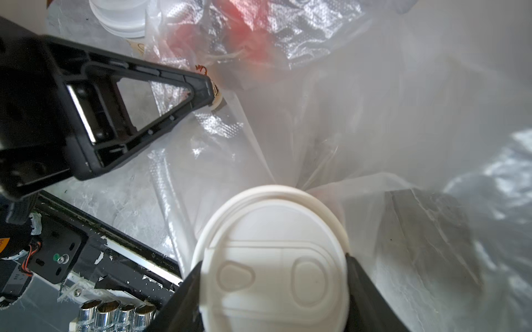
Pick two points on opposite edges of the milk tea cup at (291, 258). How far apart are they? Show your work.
Actual span ≈ 6.7 cm
Edges: (192, 258), (345, 258)
Span in the image = 345 - 192 = 153 px
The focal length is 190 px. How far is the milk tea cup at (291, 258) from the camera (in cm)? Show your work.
Depth = focal length * actual span / span in the image = 190 * 6.7 / 153 = 8.3 cm
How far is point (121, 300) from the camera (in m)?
0.271
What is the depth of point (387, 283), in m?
0.255
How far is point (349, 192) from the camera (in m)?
0.282
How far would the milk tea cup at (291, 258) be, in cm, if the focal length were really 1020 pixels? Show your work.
Depth = focal length * actual span / span in the image = 1020 * 6.7 / 153 = 44.7 cm
